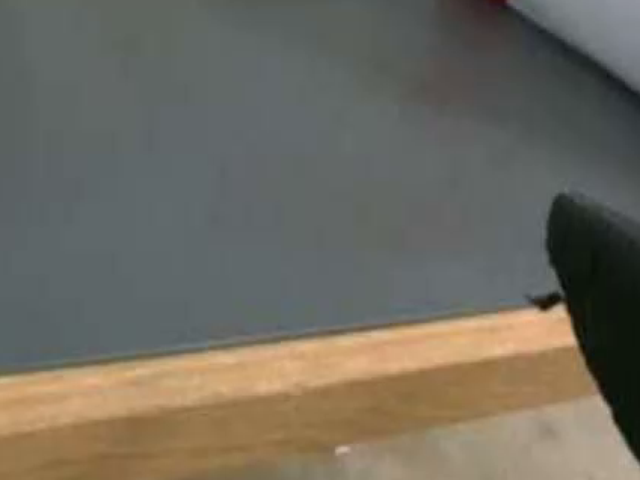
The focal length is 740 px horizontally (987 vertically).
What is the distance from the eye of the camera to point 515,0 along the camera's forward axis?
0.464 metres

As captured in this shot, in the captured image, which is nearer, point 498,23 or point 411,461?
point 498,23

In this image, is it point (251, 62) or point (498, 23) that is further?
point (498, 23)

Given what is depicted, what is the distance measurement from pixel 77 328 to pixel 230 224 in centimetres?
6.3

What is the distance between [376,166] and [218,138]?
2.42 inches

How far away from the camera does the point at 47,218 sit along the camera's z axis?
0.686 ft

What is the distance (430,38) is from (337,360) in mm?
223

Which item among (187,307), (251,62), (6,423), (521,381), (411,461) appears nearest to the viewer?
(6,423)

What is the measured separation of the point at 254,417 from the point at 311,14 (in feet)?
0.721

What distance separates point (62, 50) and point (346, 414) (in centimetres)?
15.7

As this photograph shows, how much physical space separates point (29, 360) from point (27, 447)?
0.057 feet

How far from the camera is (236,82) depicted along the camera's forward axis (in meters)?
0.303

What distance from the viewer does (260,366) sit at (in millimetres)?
197

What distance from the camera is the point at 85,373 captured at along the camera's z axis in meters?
0.176

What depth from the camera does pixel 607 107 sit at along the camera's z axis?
0.390 metres

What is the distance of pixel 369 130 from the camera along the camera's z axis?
0.305 m

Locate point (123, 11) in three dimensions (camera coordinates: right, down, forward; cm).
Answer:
(-8.8, -7.7, 31.8)

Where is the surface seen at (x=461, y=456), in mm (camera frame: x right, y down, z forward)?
(240, 283, 1350)

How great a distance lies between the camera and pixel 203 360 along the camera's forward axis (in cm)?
19.2

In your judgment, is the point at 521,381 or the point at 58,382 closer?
the point at 58,382

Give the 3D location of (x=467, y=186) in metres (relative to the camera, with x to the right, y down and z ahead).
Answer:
(0.055, -0.016, 0.294)

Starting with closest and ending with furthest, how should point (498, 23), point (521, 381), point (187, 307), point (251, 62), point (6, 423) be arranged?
point (6, 423) < point (187, 307) < point (521, 381) < point (251, 62) < point (498, 23)

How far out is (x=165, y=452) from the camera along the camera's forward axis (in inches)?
7.30
